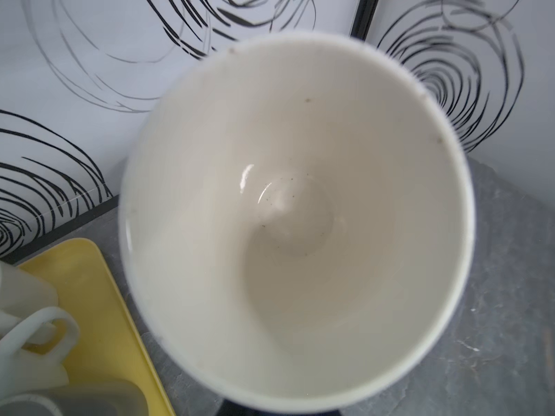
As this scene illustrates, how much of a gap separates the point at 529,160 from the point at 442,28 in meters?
0.302

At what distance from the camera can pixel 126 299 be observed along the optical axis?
0.289m

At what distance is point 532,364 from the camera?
0.940 ft

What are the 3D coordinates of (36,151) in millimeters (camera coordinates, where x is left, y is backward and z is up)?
(300, -292, 66)

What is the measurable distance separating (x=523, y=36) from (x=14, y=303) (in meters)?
0.777

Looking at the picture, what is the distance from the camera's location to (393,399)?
25.7 cm

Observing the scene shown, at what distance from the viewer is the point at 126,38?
28.8 cm

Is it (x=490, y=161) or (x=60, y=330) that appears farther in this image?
(x=490, y=161)

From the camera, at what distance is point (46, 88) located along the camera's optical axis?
26.6 centimetres

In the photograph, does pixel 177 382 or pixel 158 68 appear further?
pixel 158 68

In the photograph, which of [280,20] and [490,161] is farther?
[490,161]

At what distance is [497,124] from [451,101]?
3.81 inches

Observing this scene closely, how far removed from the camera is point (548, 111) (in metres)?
0.414

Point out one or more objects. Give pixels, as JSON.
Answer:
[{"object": "mug", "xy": [294, 216]}]

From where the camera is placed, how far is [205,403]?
24.1cm

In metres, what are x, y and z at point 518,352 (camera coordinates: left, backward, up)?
(-0.310, -0.293, -0.174)

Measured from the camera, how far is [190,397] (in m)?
0.243

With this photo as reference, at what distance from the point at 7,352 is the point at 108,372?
9.0cm
